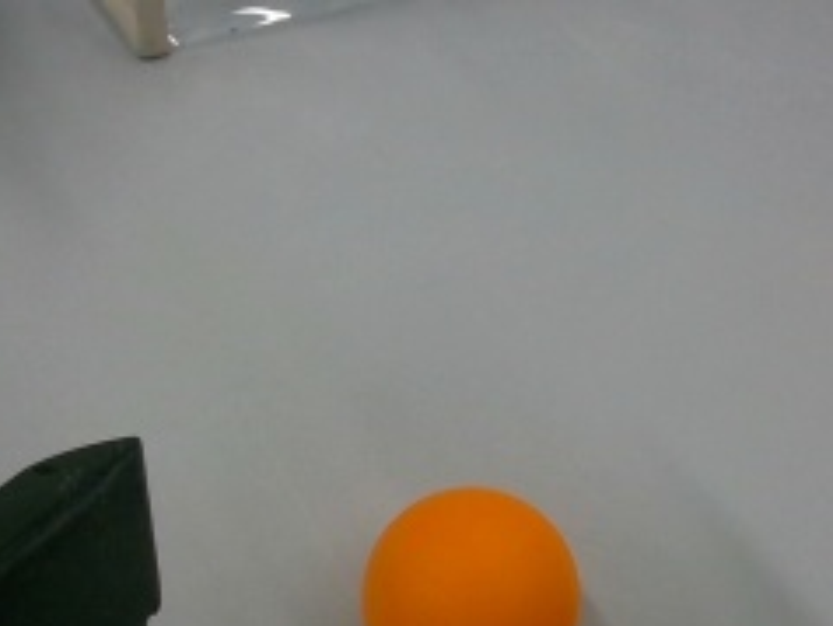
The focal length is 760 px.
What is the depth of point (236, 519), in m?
0.166
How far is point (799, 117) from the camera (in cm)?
27.8
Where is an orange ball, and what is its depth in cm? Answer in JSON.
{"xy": [470, 603], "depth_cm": 12.4}
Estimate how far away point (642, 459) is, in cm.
18.6
